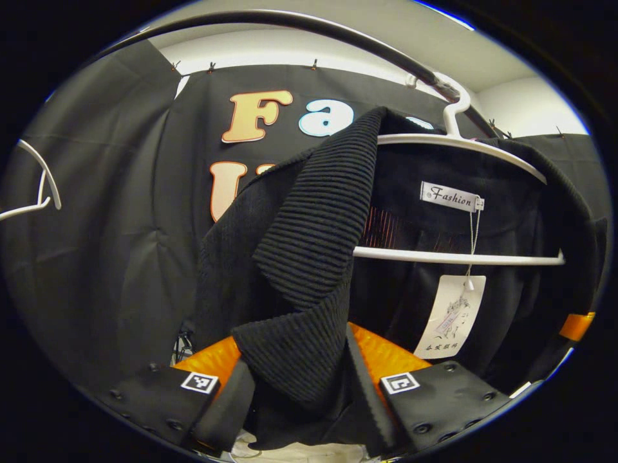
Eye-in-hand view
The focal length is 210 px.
* **the white label @ (450, 196) depth value:** 129 mm
* **the spot at pixel (222, 233) depth value:** 157 mm
* **the spot at pixel (414, 99) depth value:** 727 mm
